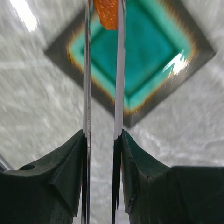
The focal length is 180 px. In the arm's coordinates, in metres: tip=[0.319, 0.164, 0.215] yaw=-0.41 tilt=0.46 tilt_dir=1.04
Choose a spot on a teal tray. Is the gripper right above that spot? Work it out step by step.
Teal tray: at (152, 46)
Where the gripper would land: (101, 78)
Offset right in the image: about 0.087 m
Offset up in the image: about 0.052 m
Image right, in the arm's axes = (cos(yaw), sin(yaw)) = (cos(-0.41), sin(-0.41)) = (0.917, -0.399)
Image up, in the arm's axes = (-sin(yaw), cos(yaw)) = (0.399, 0.917)
Move = offset right * image right + offset up * image up = 0.087 * (0.917, -0.399) + 0.052 * (0.399, 0.917) = (0.101, 0.013) m
Target = tip + move = (0.319, 0.164) + (0.101, 0.013) = (0.420, 0.177) m
Distance to move = sqrt(0.101^2 + 0.013^2) = 0.102 m
Lined up (within 0.02 m)? 0.102 >= 0.02, so no
